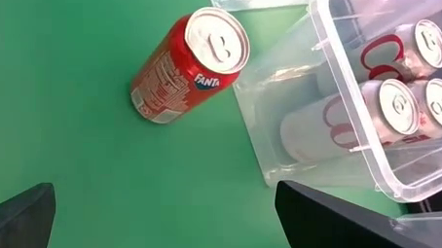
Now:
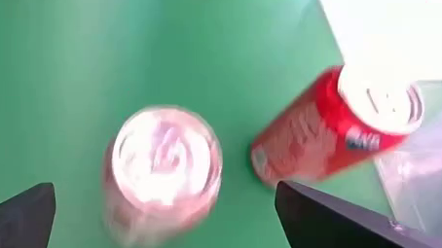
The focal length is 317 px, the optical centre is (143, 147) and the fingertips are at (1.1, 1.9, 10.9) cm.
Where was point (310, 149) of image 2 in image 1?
[171, 91]
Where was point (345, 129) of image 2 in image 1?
[193, 74]
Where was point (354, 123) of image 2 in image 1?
[200, 68]
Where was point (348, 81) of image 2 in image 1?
[193, 30]
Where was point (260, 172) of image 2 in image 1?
[140, 110]
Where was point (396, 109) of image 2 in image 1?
[230, 51]
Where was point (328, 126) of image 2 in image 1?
[181, 72]
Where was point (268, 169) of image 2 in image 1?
[145, 108]
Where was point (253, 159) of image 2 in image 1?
[133, 100]
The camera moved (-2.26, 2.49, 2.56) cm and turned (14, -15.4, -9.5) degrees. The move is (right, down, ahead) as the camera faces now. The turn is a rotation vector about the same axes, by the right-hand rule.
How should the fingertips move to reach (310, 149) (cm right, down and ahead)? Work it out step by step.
Match in image 1: (171, 91)
Lens distortion: small
With the camera's turn undone = (171, 91) rotated by (-14, 15.4, 9.5) degrees = (263, 181)
Shift in x = 263 - 310 = -47 px
Pixels from centre = 263 - 143 = 120 px
Depth = (focal length × move right - pixels from centre × move ahead) / shift = (317 × (-2.26) - 120 × 2.56) / (-47) = (-716.42 - 307.2) / (-47) = -1023.62 / (-47) = 21.8 cm
Right of the camera = (x - centre x) × depth / focal length = (310 - 143) × 21.8 / 317 = 11.5 cm
Down from the camera = (y - centre y) × depth / focal length = (149 - 147) × 21.8 / 317 = 0.1 cm
Offset = (right, down, depth) - fingertips = (11.5, 0.1, 21.8) - (1.1, 1.9, 10.9) = (10.4, -1.8, 10.9) cm
If I closed now, would that point be between the fingertips? no
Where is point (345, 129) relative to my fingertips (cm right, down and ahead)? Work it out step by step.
Match in image 1: (193, 74)
Lens distortion: small
With the camera's turn undone = (193, 74) rotated by (-14, 15.4, 9.5) degrees = (290, 167)
Shift in x = 290 - 345 = -55 px
Pixels from centre = 290 - 143 = 147 px
Depth = (focal length × move right - pixels from centre × move ahead) / shift = (317 × (-2.26) - 147 × 2.56) / (-55) = (-716.42 - 376.32) / (-55) = -1092.74 / (-55) = 19.9 cm
Right of the camera = (x - centre x) × depth / focal length = (345 - 143) × 19.9 / 317 = 12.7 cm
Down from the camera = (y - centre y) × depth / focal length = (129 - 147) × 19.9 / 317 = -1.1 cm
Offset = (right, down, depth) - fingertips = (12.7, -1.1, 19.9) - (1.1, 1.9, 10.9) = (11.6, -3.0, 9.0) cm
If I closed now, would that point be between the fingertips? no
